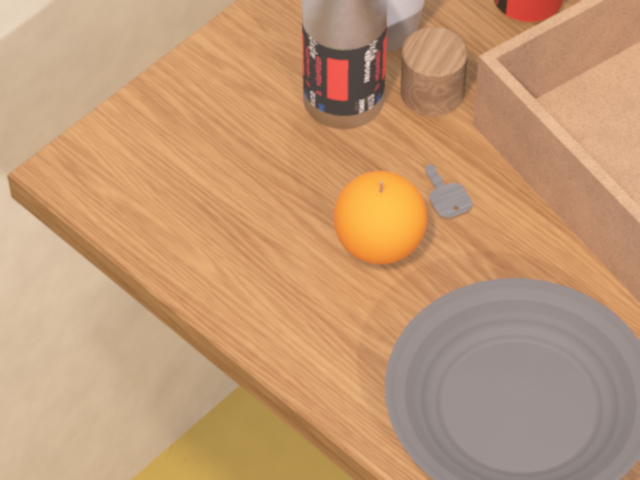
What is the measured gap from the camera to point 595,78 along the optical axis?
1559 millimetres

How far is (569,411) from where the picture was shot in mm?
1391

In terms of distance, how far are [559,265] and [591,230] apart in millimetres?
33

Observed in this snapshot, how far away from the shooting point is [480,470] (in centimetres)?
136.1

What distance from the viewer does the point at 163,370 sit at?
2249mm

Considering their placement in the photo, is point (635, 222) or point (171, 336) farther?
point (171, 336)

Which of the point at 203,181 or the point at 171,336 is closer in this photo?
the point at 203,181

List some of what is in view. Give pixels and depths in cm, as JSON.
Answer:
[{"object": "plate", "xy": [516, 385], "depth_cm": 140.3}]

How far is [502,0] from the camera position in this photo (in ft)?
5.198

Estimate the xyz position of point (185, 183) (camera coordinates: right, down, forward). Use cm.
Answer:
(-9.4, -4.0, 150.7)

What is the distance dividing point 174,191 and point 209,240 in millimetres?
50

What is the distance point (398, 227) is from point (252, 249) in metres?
0.111

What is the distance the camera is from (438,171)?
1.512 m

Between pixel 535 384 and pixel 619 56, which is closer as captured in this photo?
pixel 535 384

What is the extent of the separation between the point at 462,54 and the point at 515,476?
0.322 m

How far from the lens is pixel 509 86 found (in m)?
1.460

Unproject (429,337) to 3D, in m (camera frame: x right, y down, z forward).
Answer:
(0.072, 0.064, 1.410)

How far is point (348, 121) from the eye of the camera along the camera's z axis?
1528mm
